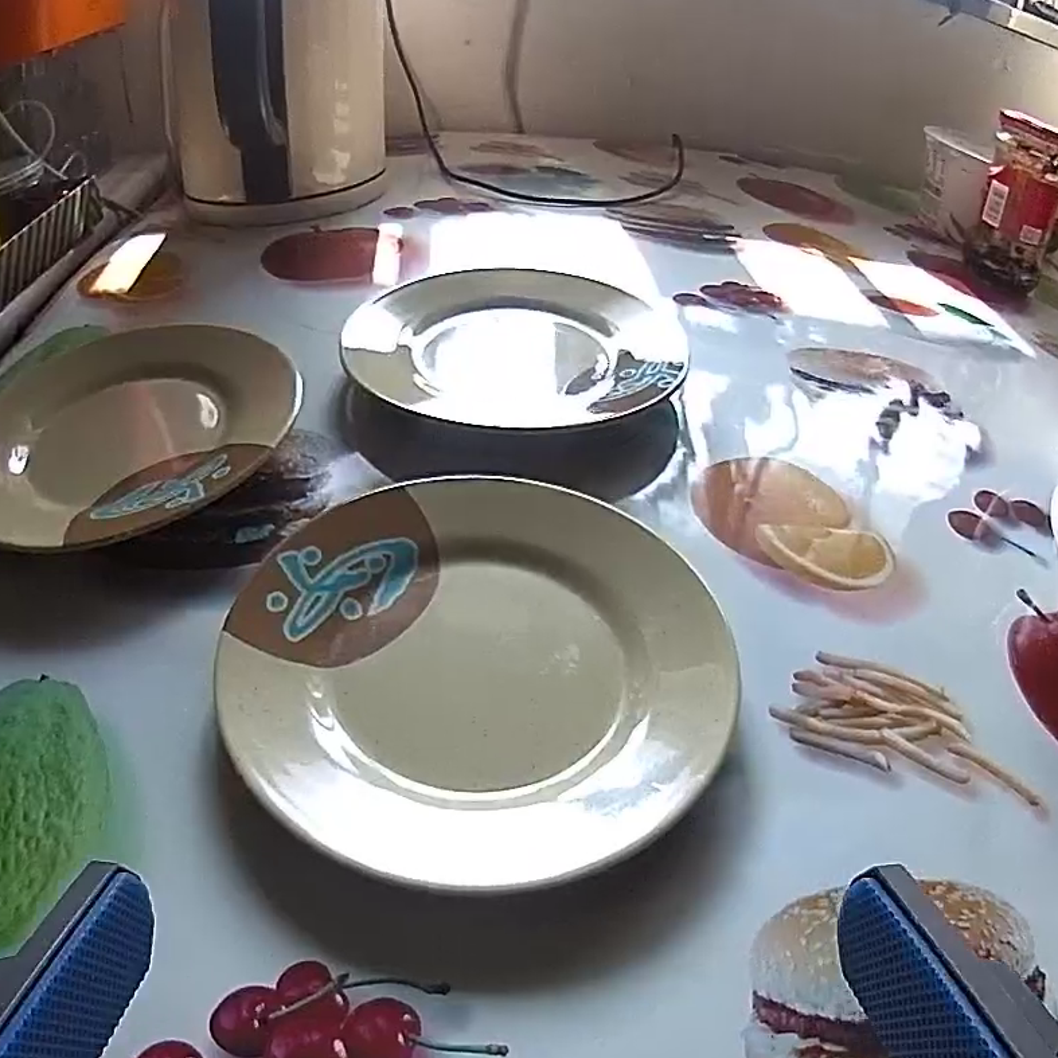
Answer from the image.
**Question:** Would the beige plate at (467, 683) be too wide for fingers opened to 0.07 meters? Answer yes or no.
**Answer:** yes

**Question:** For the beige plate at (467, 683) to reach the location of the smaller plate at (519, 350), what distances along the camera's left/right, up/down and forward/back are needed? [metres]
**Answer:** 0.020 meters to the right; 0.139 meters up; 0.116 meters forward

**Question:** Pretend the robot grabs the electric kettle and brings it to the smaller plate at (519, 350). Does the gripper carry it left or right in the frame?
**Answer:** right

